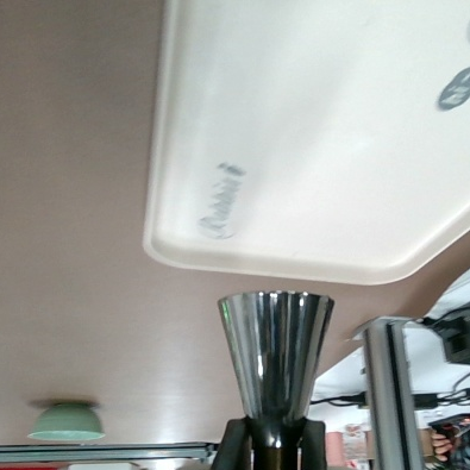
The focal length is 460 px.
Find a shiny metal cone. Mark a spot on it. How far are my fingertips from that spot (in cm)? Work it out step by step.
Where the fingertips would meet: pixel (274, 465), depth ≈ 16.4 cm
Shiny metal cone: pixel (274, 327), depth ≈ 14.5 cm
Forward = object depth - fingertip depth = 14.5 - 16.4 = -1.9 cm
Right of the fingertips ≈ 0.1 cm
Down from the fingertips ≈ -5.1 cm
Straight-line distance = √(forward² + right² + down²) = √((-1.9)² + 0.1² + (-5.1)²) = 5.4 cm
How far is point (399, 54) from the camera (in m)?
0.208
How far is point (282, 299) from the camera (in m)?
0.143
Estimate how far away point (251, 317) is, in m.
0.146
